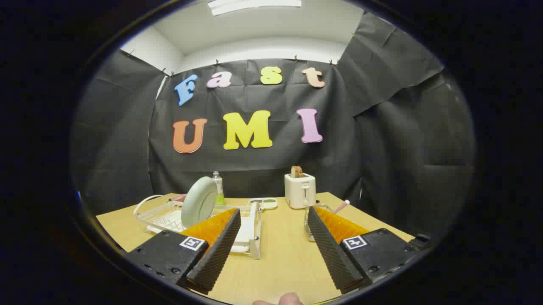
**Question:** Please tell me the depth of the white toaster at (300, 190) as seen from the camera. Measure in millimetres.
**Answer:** approximately 577 mm

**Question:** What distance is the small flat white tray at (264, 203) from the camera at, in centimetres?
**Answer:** approximately 66.0 cm

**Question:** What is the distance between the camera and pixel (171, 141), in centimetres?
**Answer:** approximately 85.0 cm

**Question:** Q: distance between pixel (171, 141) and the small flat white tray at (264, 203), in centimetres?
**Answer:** approximately 90.0 cm

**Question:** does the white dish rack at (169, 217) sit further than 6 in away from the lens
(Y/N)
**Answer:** Y

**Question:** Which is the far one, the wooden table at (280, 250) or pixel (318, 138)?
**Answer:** pixel (318, 138)

